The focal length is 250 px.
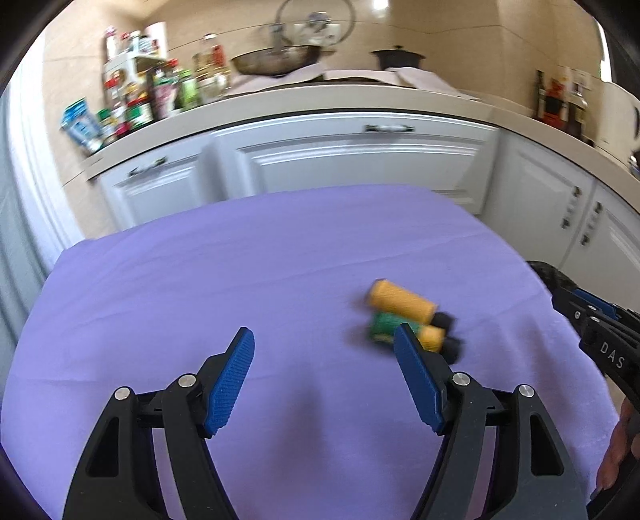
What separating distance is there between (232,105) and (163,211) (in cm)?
32.8

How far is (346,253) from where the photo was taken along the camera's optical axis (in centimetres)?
25.0

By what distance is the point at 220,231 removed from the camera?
0.977 ft

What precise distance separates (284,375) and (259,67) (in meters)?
0.779

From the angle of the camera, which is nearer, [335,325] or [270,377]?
[270,377]

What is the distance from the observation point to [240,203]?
34.7 centimetres

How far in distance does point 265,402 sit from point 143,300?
7.08 inches

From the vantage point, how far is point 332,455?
0.113 meters

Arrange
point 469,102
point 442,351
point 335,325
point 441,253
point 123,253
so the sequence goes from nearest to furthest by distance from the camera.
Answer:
point 442,351 → point 335,325 → point 441,253 → point 123,253 → point 469,102

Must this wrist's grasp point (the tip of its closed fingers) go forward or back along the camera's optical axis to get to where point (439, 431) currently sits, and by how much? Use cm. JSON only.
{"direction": "back", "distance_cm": 7.1}

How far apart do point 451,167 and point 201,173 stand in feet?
2.139

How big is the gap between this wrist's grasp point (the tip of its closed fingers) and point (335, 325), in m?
0.057

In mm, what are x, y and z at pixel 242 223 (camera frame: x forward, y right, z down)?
(307, -106, -60)

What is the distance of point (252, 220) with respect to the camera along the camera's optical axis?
311 millimetres

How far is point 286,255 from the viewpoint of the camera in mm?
254

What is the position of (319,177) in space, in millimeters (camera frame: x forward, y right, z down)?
(540, -8, -211)

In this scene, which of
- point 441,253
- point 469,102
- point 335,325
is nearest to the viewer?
point 335,325

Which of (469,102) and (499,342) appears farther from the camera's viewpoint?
(469,102)

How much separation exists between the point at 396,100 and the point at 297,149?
272 mm

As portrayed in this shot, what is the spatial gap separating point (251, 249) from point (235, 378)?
0.194 metres

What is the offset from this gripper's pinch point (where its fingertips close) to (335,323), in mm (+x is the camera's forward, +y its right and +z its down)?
(57, 10, 7)

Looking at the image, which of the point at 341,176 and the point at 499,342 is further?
the point at 341,176

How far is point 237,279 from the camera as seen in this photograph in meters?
0.230

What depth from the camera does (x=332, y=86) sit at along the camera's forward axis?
1.407 feet

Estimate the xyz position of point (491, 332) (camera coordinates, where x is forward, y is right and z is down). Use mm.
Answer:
(164, 140, 53)

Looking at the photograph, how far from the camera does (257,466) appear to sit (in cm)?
10.7

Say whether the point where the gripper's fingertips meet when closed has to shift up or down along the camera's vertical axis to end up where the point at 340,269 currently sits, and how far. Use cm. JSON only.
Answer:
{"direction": "up", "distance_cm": 3.5}
